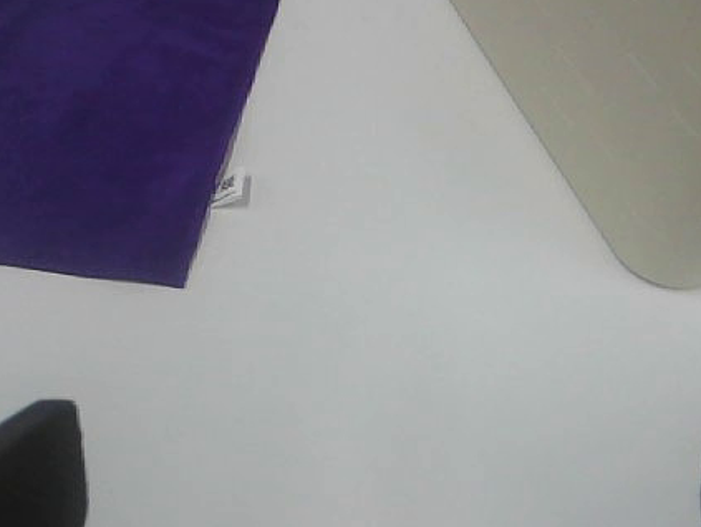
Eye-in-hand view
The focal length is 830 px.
the surface at (x=609, y=151) depth estimate = 40.8 cm.
range to the surface at (x=496, y=212) = 44.2 cm.
the surface at (x=559, y=466) observed depth = 35.8 cm.
depth to the surface at (x=12, y=140) = 44.4 cm.
d(the surface at (x=609, y=151), the surface at (x=559, y=466)) = 15.7 cm.
estimated 3D distance, the surface at (x=579, y=222) to the surface at (x=12, y=140) = 30.3 cm.
farther target (the surface at (x=579, y=222), the surface at (x=597, y=400)) = The surface at (x=579, y=222).
distance camera to the surface at (x=499, y=428) = 36.7 cm.
